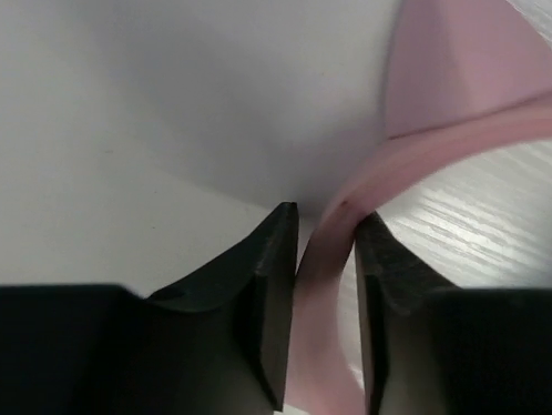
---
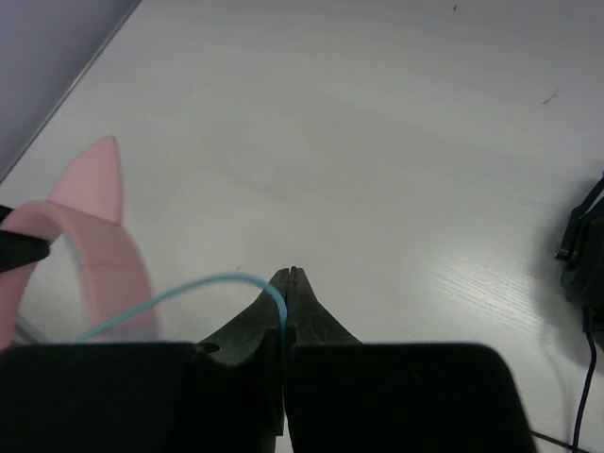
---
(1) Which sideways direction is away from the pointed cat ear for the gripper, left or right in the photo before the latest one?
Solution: Left.
